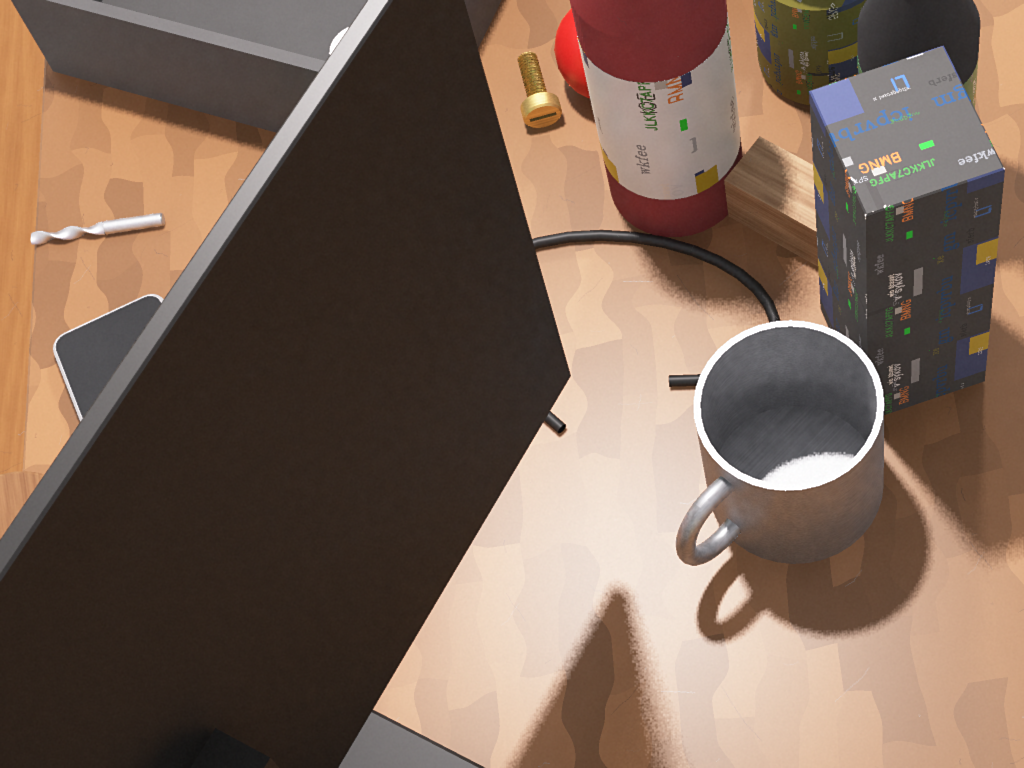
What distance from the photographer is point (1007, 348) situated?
112.0cm

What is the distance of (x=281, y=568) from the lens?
0.792m

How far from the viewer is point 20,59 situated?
2.129 meters

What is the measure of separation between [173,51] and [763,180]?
345 mm

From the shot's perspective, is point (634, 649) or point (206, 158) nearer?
point (634, 649)

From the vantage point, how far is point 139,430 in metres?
0.658

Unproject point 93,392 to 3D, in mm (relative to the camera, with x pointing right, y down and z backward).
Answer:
(-233, 5, -1184)

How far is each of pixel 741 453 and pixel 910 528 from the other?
95 mm

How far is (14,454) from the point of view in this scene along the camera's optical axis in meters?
1.924

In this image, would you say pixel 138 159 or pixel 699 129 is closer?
pixel 699 129

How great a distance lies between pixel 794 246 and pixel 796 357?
0.355ft

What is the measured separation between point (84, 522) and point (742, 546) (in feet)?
1.664

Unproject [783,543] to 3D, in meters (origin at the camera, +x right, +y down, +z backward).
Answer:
(0.135, 0.080, -1.062)

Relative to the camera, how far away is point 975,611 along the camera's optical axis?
1058 mm

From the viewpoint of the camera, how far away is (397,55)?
0.712 meters

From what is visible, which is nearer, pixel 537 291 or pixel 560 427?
pixel 537 291

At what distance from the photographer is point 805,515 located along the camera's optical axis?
3.376 ft

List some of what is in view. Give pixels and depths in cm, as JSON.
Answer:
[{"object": "bolt", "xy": [537, 99], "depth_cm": 120.9}]
